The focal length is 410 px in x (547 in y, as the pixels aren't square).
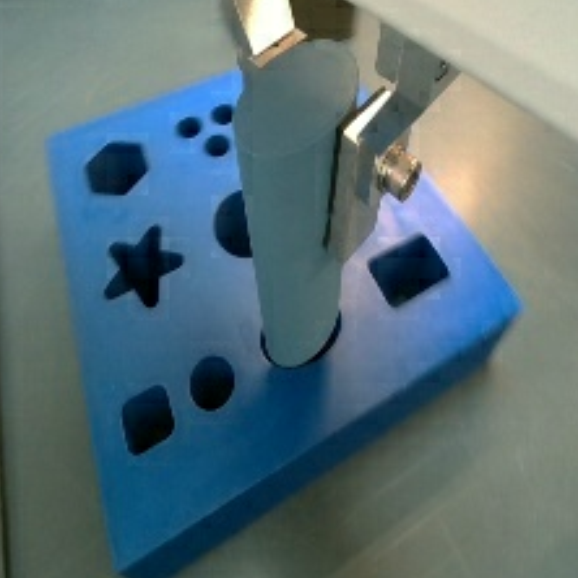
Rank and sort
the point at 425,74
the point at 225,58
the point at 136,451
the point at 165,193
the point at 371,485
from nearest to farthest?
the point at 425,74 < the point at 136,451 < the point at 371,485 < the point at 165,193 < the point at 225,58

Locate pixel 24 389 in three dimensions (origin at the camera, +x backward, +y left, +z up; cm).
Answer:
(-25.5, 16.7, -4.8)

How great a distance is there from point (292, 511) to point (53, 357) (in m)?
0.172

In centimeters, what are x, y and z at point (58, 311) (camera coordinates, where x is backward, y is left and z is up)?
(-28.1, 16.1, -1.2)

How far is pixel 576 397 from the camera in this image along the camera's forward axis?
26.2 cm

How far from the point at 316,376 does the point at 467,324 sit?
0.088m

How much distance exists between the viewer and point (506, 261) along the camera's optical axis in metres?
0.310

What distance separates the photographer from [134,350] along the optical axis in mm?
213

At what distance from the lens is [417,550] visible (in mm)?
220

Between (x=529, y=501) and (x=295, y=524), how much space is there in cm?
13.5

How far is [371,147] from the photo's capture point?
0.353ft

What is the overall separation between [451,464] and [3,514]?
254 millimetres

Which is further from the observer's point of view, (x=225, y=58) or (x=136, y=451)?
(x=225, y=58)

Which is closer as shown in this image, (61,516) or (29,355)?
(61,516)

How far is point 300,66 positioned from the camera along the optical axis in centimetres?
12.3

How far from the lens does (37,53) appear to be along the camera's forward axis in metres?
0.418

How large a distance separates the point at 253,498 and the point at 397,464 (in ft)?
0.299

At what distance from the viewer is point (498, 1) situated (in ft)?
0.206

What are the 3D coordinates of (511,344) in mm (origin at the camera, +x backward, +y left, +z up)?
(-278, -152, -29)

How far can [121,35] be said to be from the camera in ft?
1.434

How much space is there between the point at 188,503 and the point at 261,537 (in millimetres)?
58

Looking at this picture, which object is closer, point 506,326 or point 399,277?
point 506,326

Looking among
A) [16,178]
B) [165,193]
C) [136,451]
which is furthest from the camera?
[16,178]
